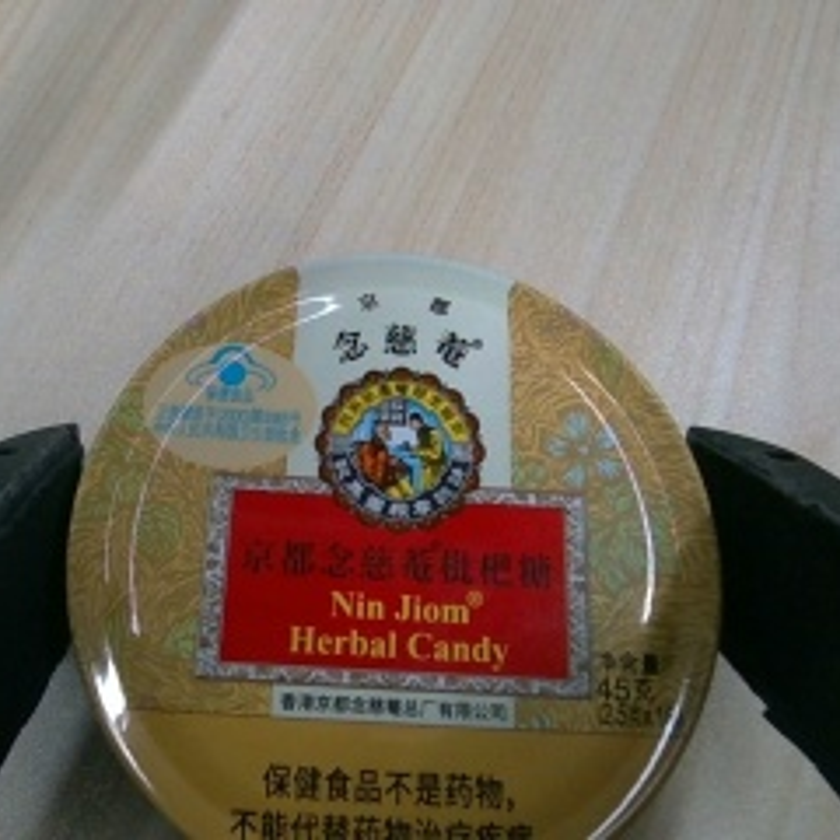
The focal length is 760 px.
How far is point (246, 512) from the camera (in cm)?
7.2
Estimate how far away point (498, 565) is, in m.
0.079
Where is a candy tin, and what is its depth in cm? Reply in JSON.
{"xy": [397, 561], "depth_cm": 7.2}
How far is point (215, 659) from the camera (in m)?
0.070
